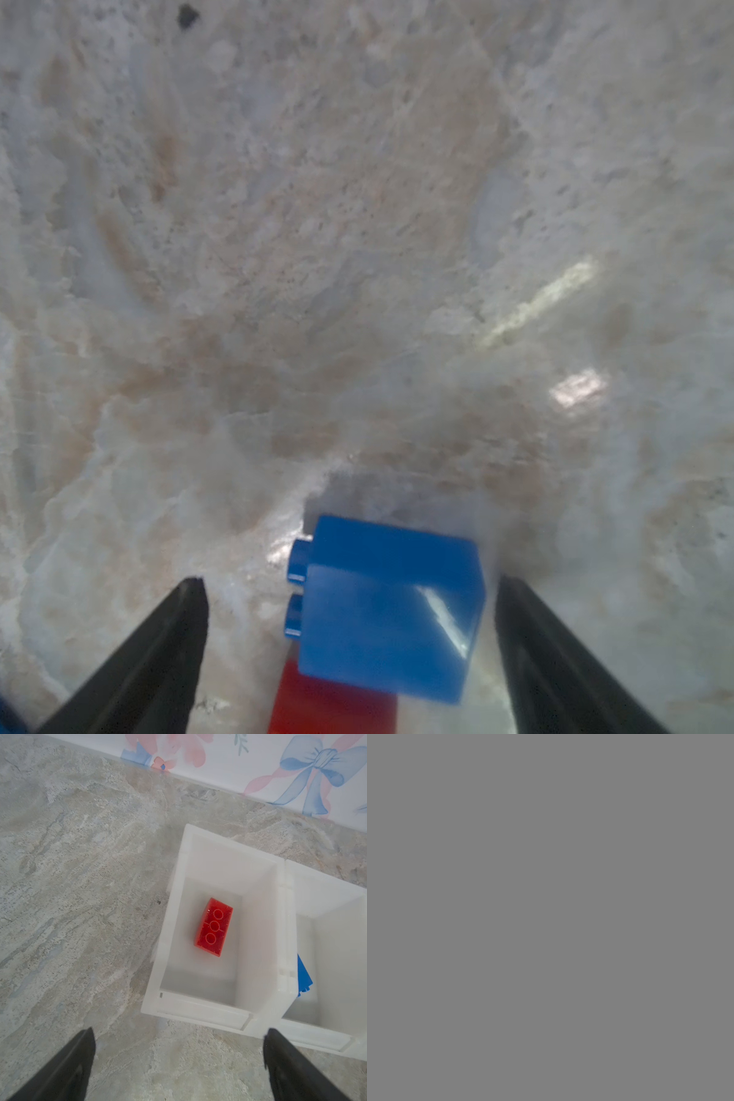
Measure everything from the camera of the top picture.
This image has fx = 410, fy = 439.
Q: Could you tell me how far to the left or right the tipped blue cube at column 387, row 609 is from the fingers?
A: Right 0.8 centimeters
